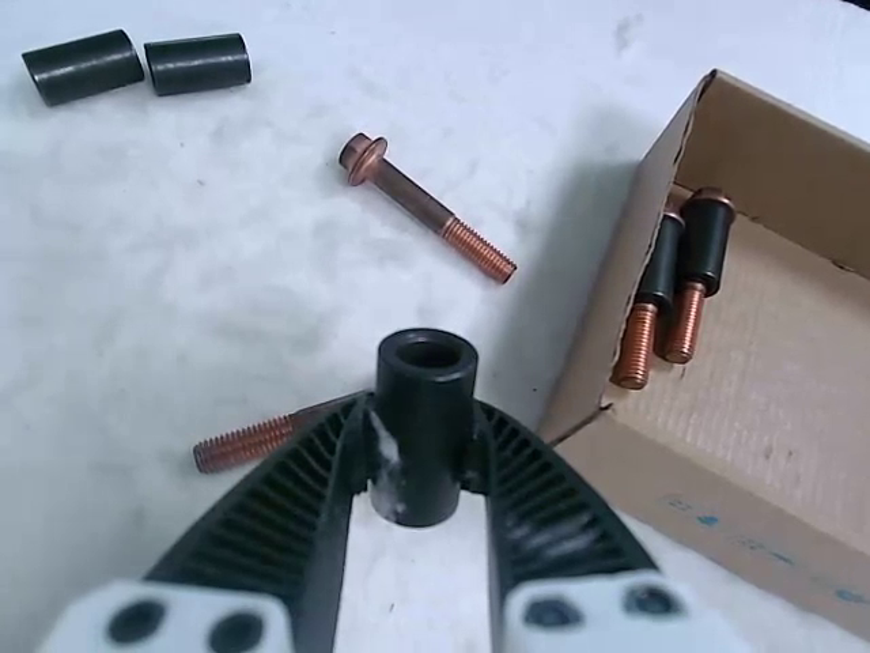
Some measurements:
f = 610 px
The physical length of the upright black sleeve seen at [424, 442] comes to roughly 42 mm.
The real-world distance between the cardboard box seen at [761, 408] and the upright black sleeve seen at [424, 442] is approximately 157 mm.
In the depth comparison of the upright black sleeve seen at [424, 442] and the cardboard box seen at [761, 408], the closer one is the upright black sleeve.
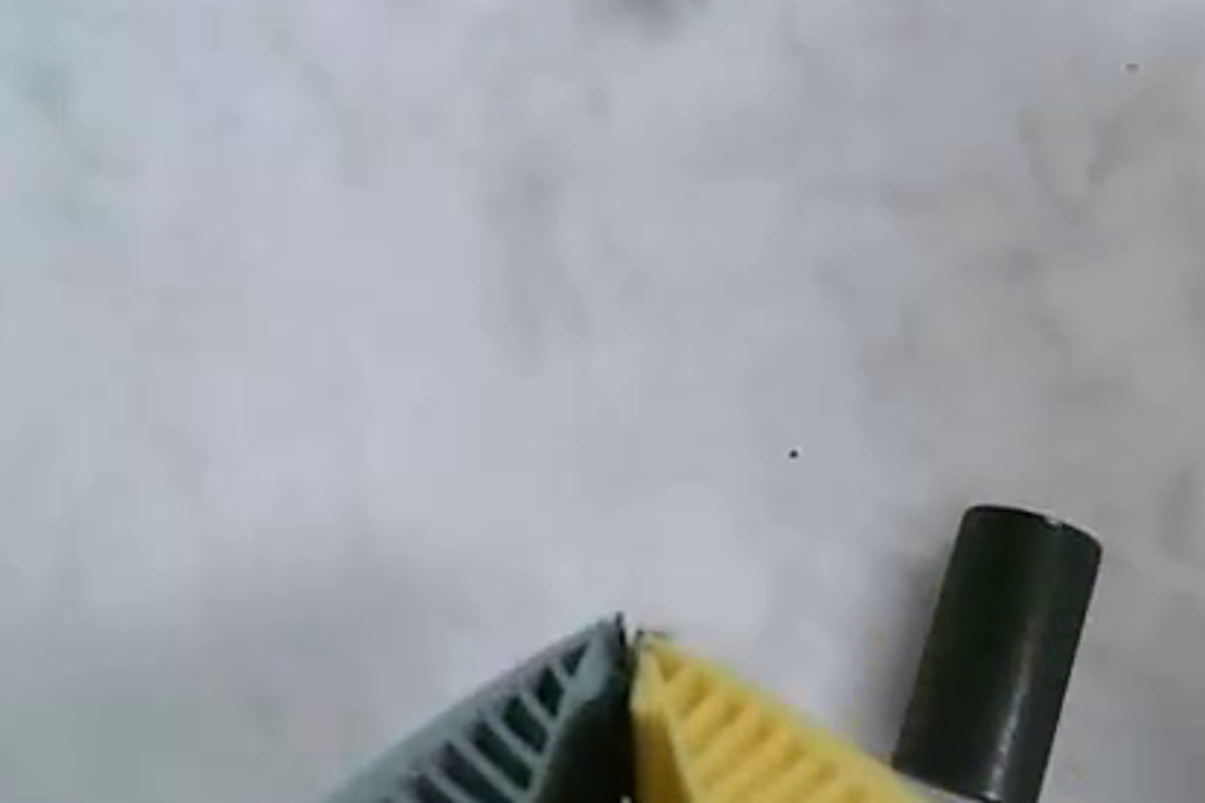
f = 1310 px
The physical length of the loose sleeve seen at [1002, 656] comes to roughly 34 mm.
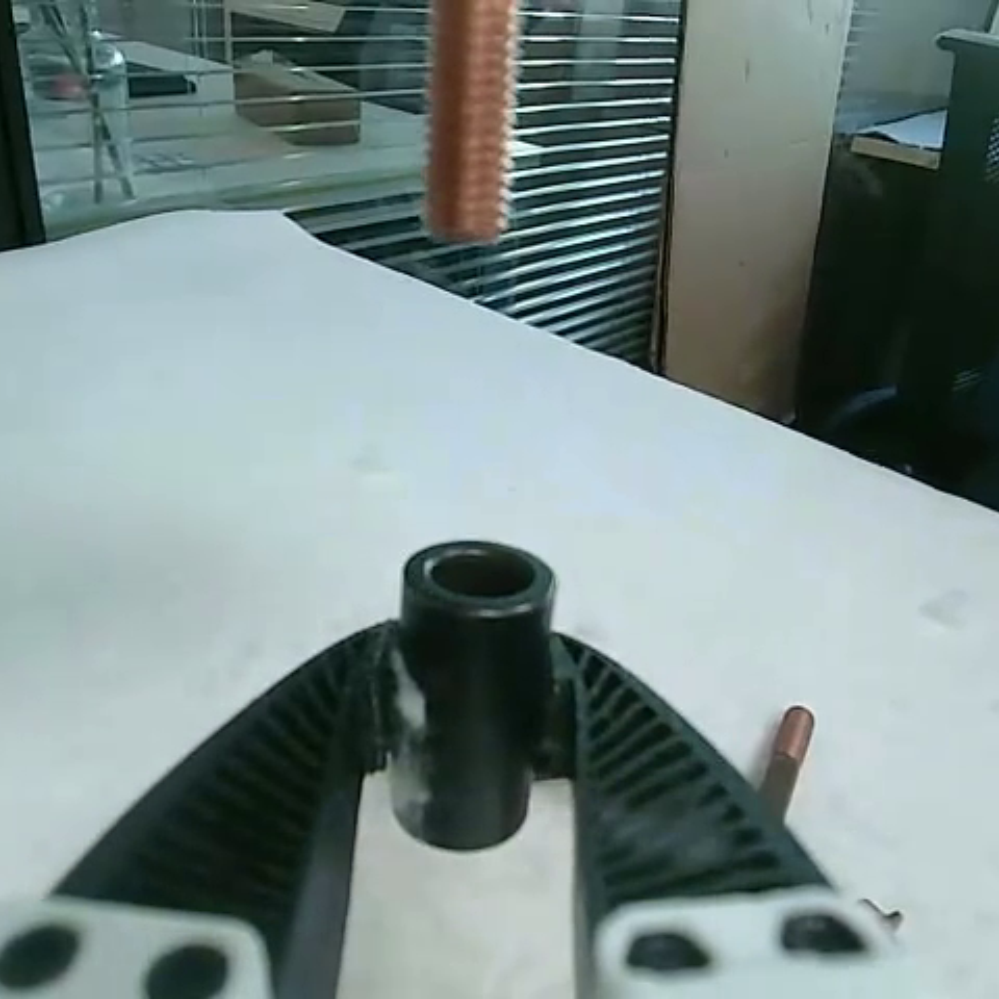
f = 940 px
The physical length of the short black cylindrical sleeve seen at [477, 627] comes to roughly 43 mm.
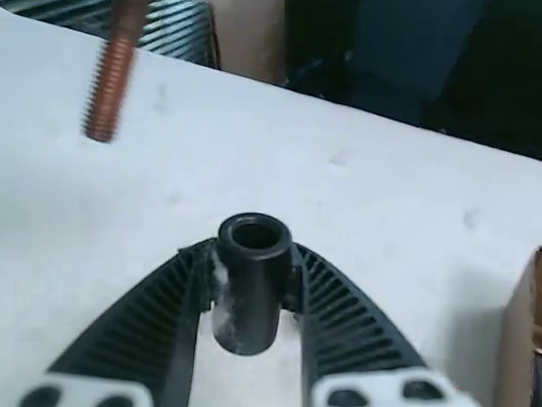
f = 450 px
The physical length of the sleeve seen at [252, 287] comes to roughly 41 mm.
